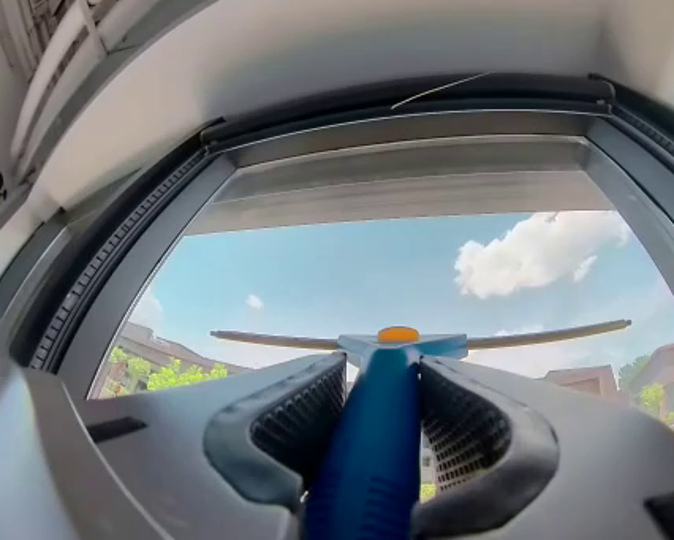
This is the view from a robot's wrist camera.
what is distance of the point at [220, 65] to the camera
[A] 39.6 cm
[B] 62.0 cm
[A] 39.6 cm
what is distance of the point at [377, 388] to the camera
[A] 9.6 cm
[B] 4.9 cm
[C] 2.5 cm
[A] 9.6 cm
what is distance of the point at [456, 92] to the camera
[A] 27.3 cm
[B] 44.5 cm
[A] 27.3 cm
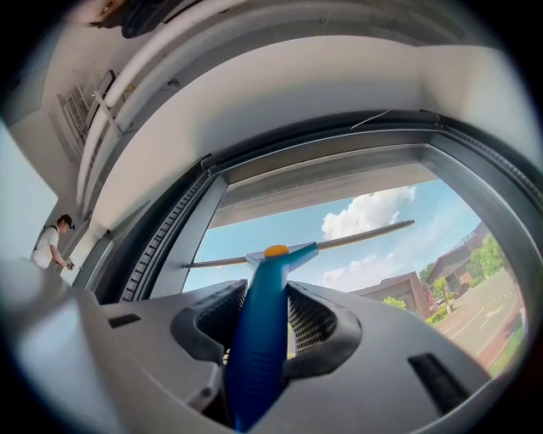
what is distance of the point at [173, 136] to the camera
[A] 71.3 cm
[B] 35.0 cm
[C] 50.0 cm
[B] 35.0 cm
what is distance of the point at [313, 175] to the camera
[A] 36.2 cm
[B] 73.5 cm
[A] 36.2 cm
what is distance of the point at [233, 143] to the camera
[A] 26.1 cm
[B] 17.7 cm
[C] 38.6 cm
[C] 38.6 cm
